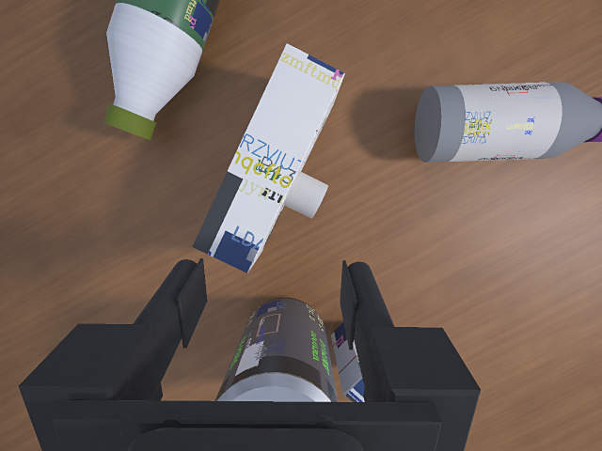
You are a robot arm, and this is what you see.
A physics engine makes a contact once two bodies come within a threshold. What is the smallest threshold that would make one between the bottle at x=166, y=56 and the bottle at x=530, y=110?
Approx. 154 millimetres.
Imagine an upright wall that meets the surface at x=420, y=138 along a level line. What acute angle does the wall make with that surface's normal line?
Approx. 90°.
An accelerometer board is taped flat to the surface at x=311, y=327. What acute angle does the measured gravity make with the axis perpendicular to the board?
Approx. 90°.
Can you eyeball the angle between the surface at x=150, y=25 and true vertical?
Approx. 75°.
